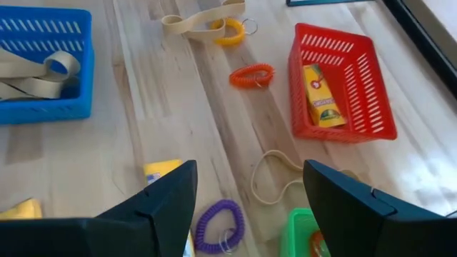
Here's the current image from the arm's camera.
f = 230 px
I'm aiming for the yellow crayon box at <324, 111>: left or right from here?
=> Confirmed: right.
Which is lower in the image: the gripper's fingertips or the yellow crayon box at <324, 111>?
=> In the image, the gripper's fingertips appear lower than the yellow crayon box at <324, 111>.
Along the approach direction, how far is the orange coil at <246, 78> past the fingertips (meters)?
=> About 0.224 meters along the axis.
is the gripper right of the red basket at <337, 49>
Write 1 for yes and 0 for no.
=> 0
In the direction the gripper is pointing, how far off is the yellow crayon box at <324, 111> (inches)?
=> 7.5 inches.
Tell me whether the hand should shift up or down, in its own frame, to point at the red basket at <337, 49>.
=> The gripper should go up.
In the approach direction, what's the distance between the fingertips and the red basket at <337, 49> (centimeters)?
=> 25.3 centimeters forward.
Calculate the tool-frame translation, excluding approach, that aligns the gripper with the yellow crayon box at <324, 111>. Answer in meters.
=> Go 0.107 meters right and 0.028 meters down.
